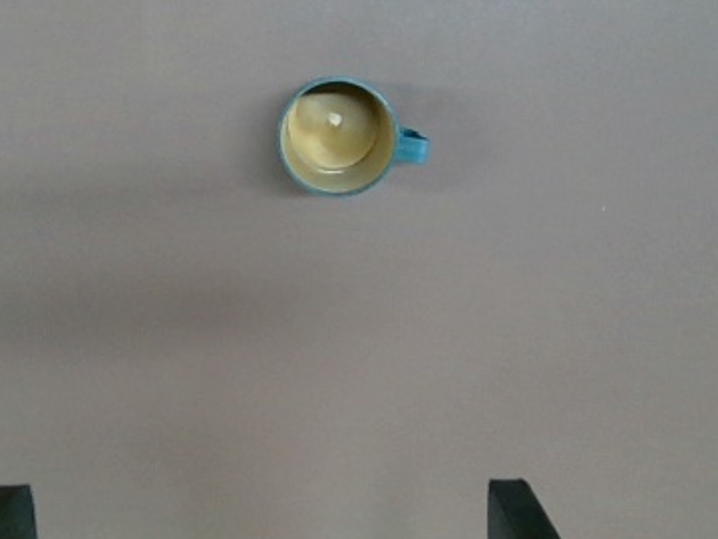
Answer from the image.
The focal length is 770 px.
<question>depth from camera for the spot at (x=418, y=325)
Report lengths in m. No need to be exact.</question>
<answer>Approx. 0.66 metres</answer>
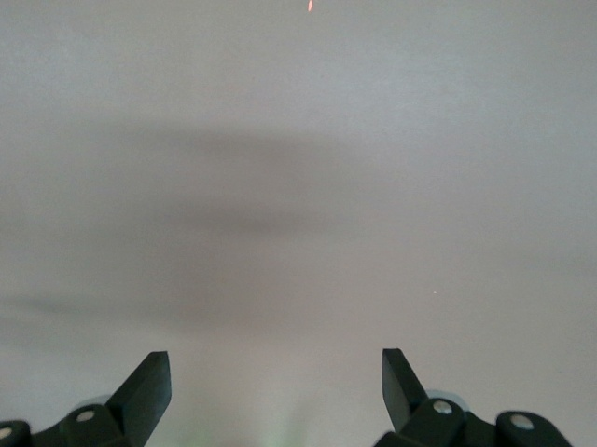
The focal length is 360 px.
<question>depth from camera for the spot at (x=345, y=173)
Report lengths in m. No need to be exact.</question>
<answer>Approx. 0.48 metres</answer>
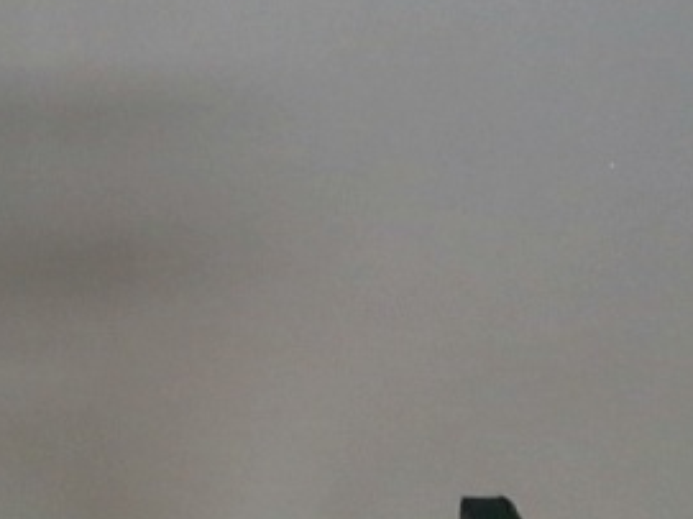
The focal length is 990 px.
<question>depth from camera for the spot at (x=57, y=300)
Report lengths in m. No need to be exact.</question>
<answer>Approx. 0.64 metres</answer>
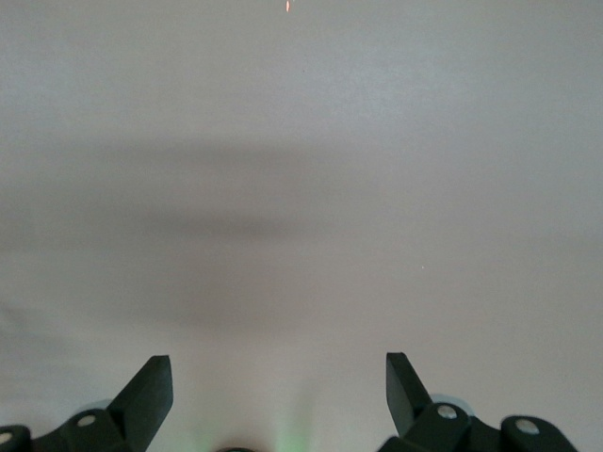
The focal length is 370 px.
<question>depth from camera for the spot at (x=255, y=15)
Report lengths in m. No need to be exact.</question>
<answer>Approx. 0.47 metres</answer>
